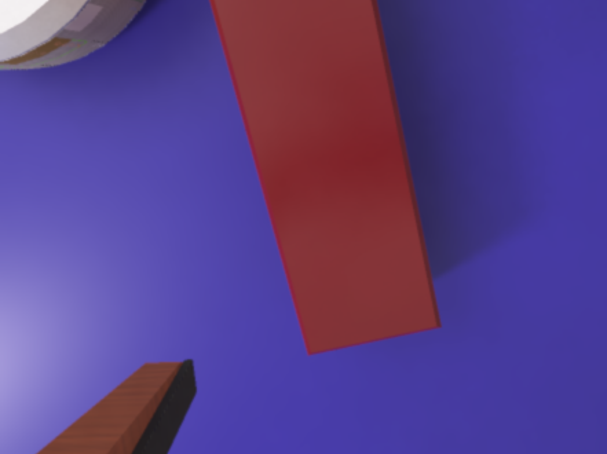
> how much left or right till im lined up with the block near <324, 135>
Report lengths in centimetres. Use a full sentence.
With respect to the gripper tips, the lateral displacement of the block near <324, 135> is 1.8 cm left.
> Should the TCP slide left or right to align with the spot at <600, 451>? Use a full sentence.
To grasp the spot at <600, 451>, the jaws have to slide right.
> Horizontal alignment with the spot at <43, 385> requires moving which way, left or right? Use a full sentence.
Relative to the gripper, the spot at <43, 385> is on the left.
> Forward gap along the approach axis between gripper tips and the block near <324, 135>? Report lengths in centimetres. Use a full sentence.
The block near <324, 135> lies ahead of the gripper tips, along the gripper axis, by 4.5 cm.
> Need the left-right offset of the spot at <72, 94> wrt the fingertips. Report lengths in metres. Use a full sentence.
The lateral move that lines the hand up with the spot at <72, 94> is 0.090 m left.
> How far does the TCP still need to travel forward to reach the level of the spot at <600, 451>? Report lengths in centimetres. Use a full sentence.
The along-axis distance from the fingertips to the spot at <600, 451> works out to 7.3 cm.
